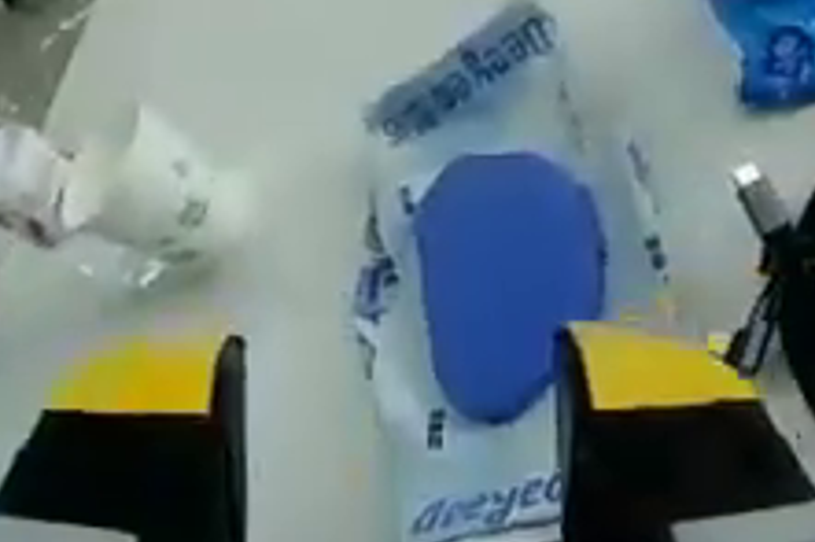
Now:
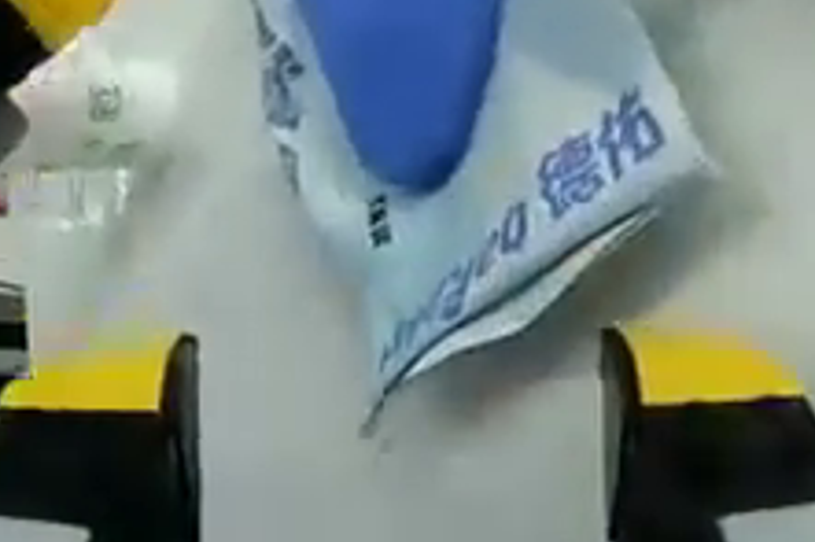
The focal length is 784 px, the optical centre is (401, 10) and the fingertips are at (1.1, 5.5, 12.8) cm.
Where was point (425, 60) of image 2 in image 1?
[514, 336]
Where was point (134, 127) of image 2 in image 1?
[206, 237]
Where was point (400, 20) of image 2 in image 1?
[502, 297]
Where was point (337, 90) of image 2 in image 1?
[431, 321]
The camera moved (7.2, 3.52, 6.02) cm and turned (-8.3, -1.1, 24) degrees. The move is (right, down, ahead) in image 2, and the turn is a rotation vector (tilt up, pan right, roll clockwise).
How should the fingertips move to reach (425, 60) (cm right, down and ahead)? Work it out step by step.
Same point in image 1: (514, 336)
Lens distortion: too large to triangulate
Depth ≈ 19.4 cm
Right of the camera = (x - centre x) · depth / focal length = (425 - 401) · 19.4 / 784 = 0.6 cm
Down from the camera = (y - centre y) · depth / focal length = (60 - 10) · 19.4 / 784 = 1.2 cm
Offset = (right, down, depth) - fingertips = (0.6, 1.2, 19.4) - (1.1, 5.5, 12.8) = (-0.5, -4.3, 6.6) cm
Between the fingers? no
